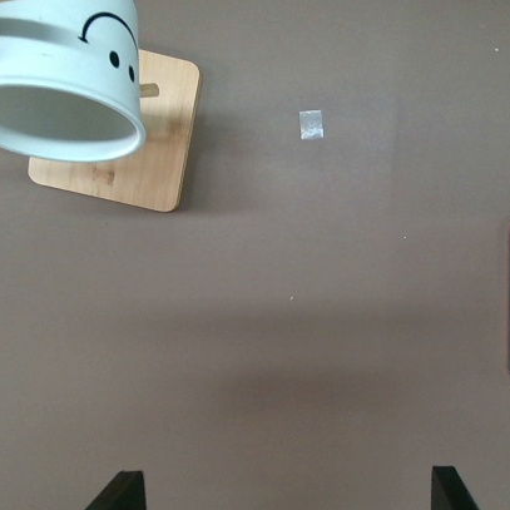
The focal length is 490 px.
Next target the cup seen at x=57, y=78: what gripper-frame move gets the fingertips there?
left: 12.0 cm, up: 16.2 cm, forward: 8.5 cm

how far in front of the tool tip is the small scrap seen at x=312, y=127, along the approach
38.5 cm

How far above or below the gripper's pointing line does the small scrap seen at x=312, y=127 sit in the in-hand camera?
up: 21.4 cm

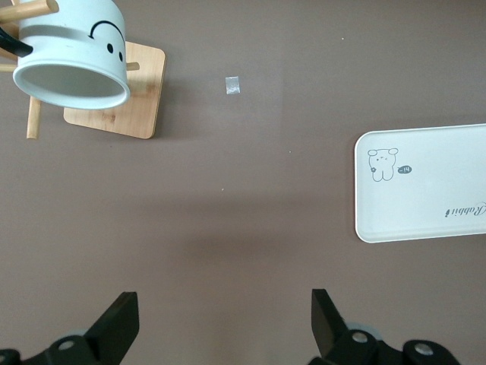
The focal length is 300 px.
Next target the cup seen at x=72, y=49: what gripper-frame move gets the fingertips there?
left: 13.3 cm, up: 16.7 cm, forward: 9.2 cm

